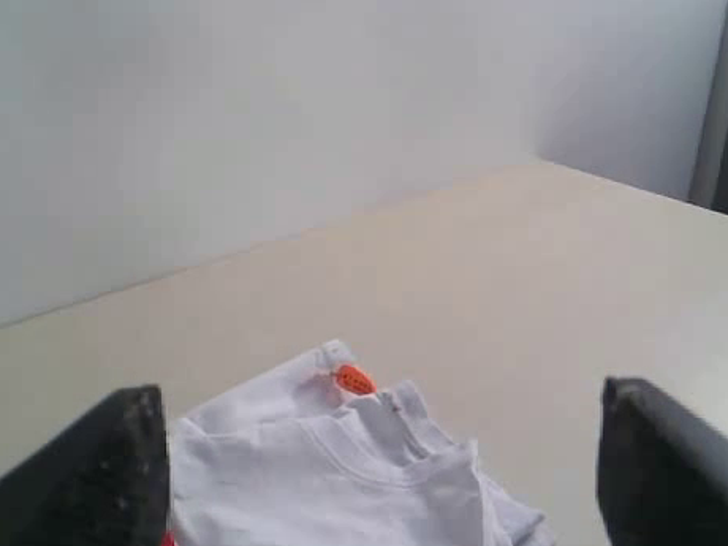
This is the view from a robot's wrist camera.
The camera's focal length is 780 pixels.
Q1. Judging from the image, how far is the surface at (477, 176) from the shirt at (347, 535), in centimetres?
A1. Looks like 68.5 centimetres.

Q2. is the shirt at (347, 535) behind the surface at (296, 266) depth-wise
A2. No

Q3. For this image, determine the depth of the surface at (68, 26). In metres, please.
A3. The camera is 0.629 metres from the surface at (68, 26).

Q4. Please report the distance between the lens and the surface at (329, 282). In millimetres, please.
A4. 774 millimetres.

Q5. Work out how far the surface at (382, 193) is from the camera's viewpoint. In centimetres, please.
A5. Depth: 94.5 centimetres.

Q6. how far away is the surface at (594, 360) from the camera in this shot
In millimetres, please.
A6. Maybe 653 millimetres.

